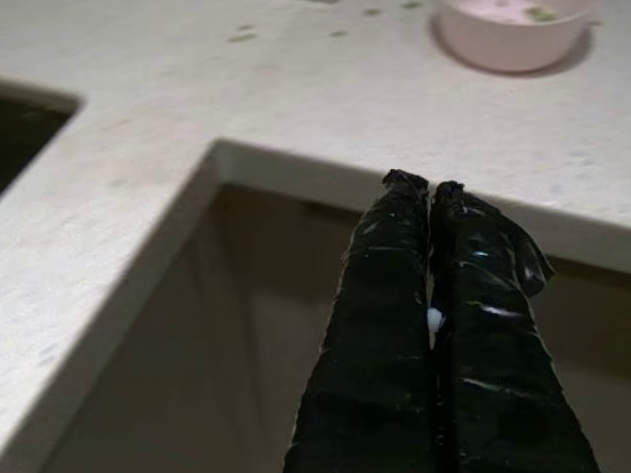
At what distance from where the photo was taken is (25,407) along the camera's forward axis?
352 millimetres

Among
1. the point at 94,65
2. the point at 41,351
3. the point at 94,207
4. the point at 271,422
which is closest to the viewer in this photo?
the point at 41,351

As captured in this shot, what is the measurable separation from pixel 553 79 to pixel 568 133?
0.058m

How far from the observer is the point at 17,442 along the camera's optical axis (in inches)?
13.64

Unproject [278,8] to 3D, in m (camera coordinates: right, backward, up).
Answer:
(-0.026, -0.589, 0.175)

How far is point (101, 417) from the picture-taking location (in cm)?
42.3

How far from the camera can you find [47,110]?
1.759 feet

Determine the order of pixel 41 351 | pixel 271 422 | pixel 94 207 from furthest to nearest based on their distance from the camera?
pixel 271 422 → pixel 94 207 → pixel 41 351

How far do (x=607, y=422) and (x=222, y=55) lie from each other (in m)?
0.420

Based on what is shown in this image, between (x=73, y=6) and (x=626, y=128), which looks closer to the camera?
(x=626, y=128)

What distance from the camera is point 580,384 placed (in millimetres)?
573

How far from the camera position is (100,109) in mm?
507

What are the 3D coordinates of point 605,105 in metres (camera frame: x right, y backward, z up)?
(0.196, -0.496, 0.087)

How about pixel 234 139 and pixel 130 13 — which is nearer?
pixel 234 139

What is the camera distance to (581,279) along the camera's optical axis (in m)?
0.484

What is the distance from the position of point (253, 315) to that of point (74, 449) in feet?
0.789

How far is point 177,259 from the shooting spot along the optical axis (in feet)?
1.580

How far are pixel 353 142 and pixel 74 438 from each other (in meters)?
0.240

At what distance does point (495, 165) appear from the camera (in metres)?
0.458

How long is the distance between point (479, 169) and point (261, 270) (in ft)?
0.702

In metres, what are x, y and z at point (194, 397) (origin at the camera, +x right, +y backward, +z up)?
(-0.085, -0.540, -0.117)

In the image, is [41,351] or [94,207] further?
[94,207]

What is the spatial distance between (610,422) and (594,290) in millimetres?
169
